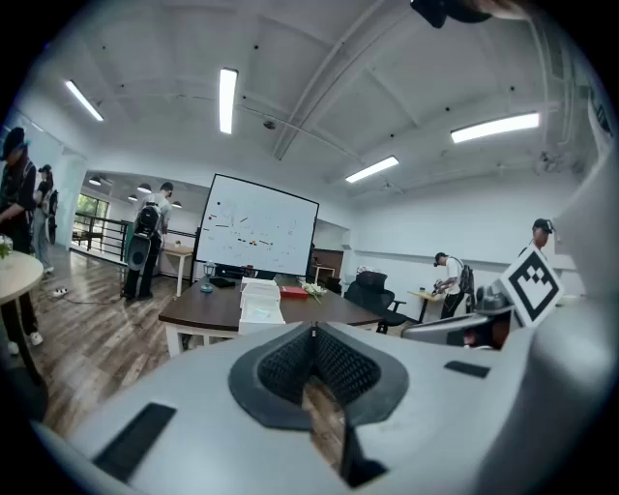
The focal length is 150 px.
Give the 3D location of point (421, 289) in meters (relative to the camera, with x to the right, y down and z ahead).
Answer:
(2.320, 0.874, 2.607)

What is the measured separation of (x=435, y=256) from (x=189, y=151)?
5.678m

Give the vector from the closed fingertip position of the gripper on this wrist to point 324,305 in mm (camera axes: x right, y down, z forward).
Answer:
(83, 352, 889)

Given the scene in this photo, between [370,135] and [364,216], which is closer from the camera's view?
[370,135]

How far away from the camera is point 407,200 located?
3240 mm

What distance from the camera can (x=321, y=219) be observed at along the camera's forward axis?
13.560 ft

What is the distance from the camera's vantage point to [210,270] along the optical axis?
77.2cm

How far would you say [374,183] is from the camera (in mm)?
3675

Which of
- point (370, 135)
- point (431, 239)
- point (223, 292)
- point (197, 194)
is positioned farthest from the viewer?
point (197, 194)

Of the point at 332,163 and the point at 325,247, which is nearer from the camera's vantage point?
the point at 332,163

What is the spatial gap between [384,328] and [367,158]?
3.378 metres

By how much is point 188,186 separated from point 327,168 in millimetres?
3542

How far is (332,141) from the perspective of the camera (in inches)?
103.56

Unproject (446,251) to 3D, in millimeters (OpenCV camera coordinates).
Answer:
(2687, 68, 2299)

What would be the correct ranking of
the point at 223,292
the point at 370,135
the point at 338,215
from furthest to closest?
the point at 338,215 → the point at 370,135 → the point at 223,292

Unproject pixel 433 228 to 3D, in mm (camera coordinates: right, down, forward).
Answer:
(2637, -430, 2598)

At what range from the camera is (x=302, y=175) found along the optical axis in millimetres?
3792

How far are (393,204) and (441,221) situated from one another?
1397mm

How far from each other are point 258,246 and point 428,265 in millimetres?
3269

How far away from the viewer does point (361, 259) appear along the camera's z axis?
423.5 cm

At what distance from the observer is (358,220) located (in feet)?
15.025

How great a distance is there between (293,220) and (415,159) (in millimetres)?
2940

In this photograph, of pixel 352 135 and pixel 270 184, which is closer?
pixel 352 135

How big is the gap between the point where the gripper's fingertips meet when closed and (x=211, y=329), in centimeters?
60.1

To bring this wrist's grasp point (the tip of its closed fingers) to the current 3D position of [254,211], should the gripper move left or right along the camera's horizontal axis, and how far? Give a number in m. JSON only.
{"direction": "left", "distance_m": 0.597}

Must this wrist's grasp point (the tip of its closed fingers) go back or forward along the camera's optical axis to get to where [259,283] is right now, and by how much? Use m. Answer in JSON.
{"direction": "forward", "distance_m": 0.823}

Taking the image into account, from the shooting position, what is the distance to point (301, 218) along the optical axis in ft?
5.388
